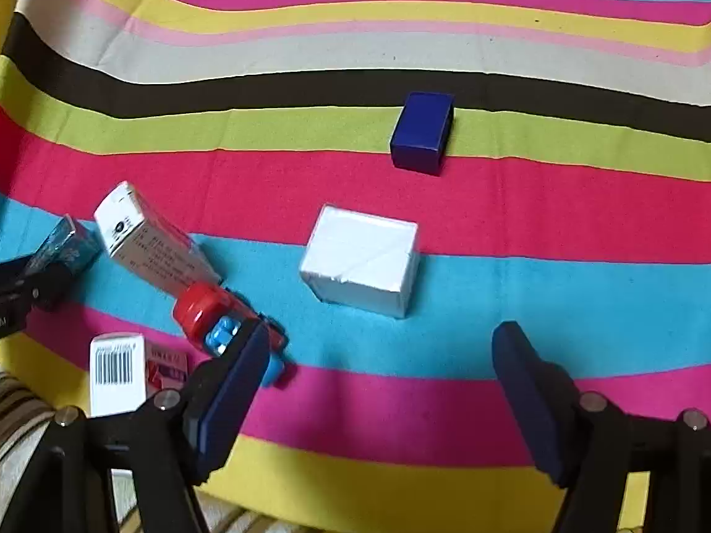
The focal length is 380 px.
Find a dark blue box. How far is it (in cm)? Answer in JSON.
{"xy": [421, 133], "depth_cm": 20.8}
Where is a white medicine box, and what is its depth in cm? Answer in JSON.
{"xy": [154, 240], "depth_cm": 14.4}
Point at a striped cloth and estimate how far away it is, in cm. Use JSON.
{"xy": [562, 221], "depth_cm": 19.9}
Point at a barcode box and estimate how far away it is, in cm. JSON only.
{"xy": [115, 373], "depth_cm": 13.5}
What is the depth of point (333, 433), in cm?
15.6
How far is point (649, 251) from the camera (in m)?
0.18
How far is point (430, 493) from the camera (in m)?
0.14
